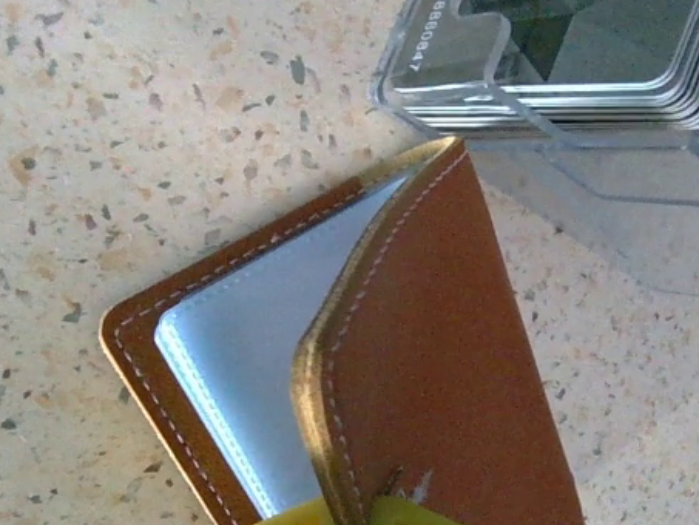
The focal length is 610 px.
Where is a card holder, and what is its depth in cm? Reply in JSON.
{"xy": [400, 406], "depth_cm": 9.0}
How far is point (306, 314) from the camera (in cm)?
10.8
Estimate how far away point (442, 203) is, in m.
0.11
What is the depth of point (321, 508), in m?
0.09
